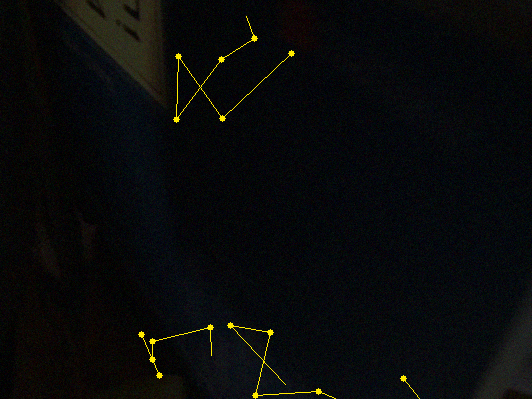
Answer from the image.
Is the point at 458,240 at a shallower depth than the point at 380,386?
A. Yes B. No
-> A.
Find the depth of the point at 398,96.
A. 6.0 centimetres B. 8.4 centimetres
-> A.
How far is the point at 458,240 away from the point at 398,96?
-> 1.8 centimetres
